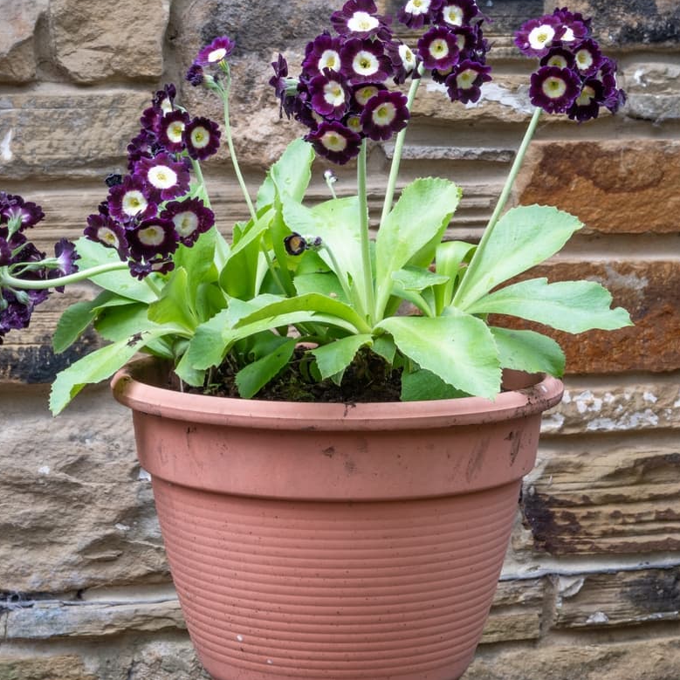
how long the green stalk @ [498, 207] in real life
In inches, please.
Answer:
4.7 in.
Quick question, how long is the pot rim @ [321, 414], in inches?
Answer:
8.8 in.
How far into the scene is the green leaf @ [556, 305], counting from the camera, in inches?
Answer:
34.0 in.
